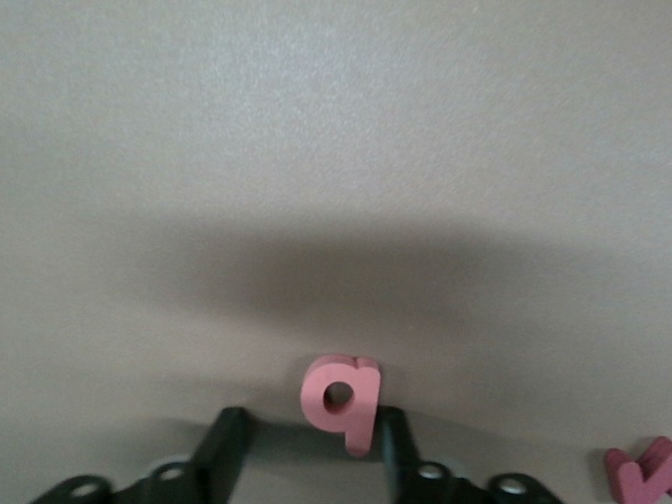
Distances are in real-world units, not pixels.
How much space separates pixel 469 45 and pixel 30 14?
13.0 centimetres

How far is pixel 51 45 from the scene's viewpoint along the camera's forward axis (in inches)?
5.29

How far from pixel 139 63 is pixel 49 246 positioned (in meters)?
0.065

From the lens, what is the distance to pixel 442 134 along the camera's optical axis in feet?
0.451

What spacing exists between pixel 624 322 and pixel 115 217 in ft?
0.561

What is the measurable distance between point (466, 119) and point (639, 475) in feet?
0.441

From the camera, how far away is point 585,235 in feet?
0.466

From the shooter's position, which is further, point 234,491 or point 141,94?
point 234,491

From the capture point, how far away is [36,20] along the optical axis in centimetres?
13.3

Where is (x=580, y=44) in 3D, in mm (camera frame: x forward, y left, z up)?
(133, -73, 62)

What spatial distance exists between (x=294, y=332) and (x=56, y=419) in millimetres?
90

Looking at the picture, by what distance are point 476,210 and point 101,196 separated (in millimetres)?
119

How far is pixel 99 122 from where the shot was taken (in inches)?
5.43

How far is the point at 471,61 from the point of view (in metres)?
0.134

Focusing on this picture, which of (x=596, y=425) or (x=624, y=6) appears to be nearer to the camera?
(x=624, y=6)

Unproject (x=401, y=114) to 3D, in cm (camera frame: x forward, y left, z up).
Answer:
(13.7, -2.0, 4.2)

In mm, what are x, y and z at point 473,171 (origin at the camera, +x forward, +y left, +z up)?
(139, -43, 25)

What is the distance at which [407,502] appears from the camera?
9.5 cm

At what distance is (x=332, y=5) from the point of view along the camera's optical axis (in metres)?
0.132

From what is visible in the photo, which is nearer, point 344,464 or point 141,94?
point 141,94

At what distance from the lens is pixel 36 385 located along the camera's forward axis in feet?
0.501
